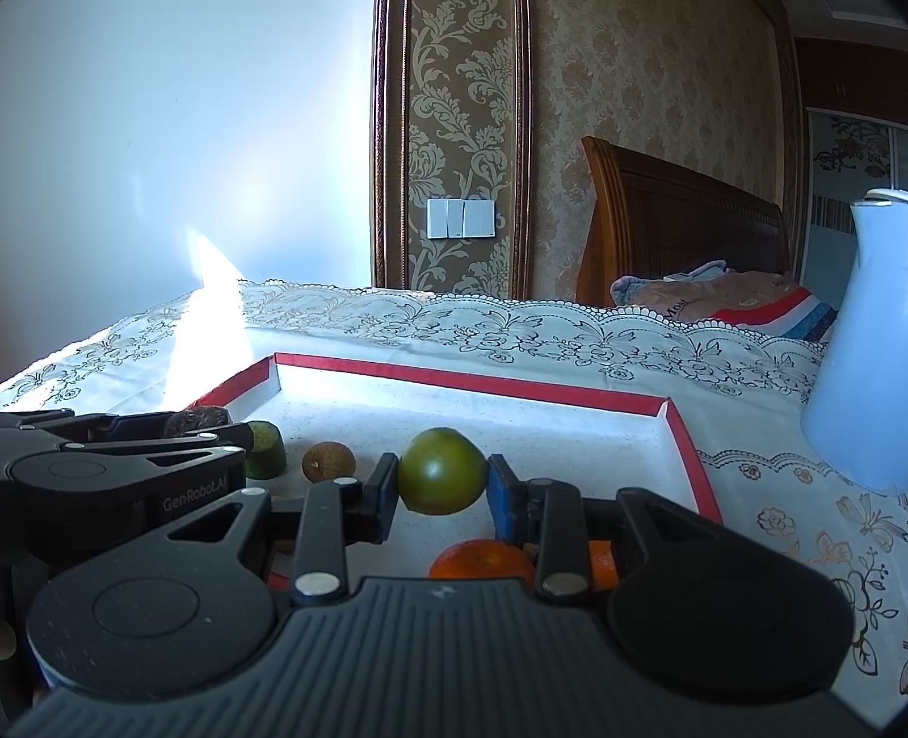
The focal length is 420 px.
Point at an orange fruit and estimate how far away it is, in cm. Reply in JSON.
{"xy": [483, 560], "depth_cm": 15.0}
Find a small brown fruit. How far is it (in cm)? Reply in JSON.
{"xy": [328, 461], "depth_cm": 22.4}
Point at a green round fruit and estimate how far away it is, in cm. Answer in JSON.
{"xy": [441, 478], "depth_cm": 12.7}
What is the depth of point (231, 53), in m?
0.625
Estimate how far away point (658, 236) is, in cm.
114.7
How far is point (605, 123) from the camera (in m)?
1.068
